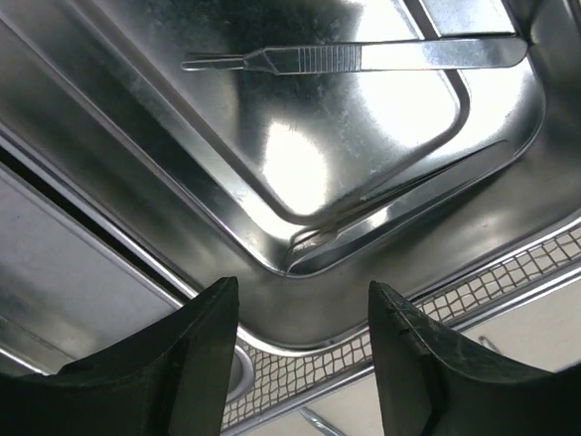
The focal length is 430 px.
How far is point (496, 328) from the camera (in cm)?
25.4
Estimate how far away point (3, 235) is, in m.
0.212
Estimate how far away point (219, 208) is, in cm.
20.1
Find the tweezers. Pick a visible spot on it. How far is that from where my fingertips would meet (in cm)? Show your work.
Where the fingertips would meet: pixel (301, 283), depth ≈ 14.9 cm
Tweezers: pixel (486, 51), depth ≈ 16.1 cm
Ahead = object depth - fingertip depth = 16.1 - 14.9 = 1.2 cm
Right of the fingertips ≈ 6.9 cm
Down from the fingertips ≈ -8.6 cm
Straight-line distance = √(ahead² + right² + down²) = √(1.2² + 6.9² + (-8.6)²) = 11.1 cm
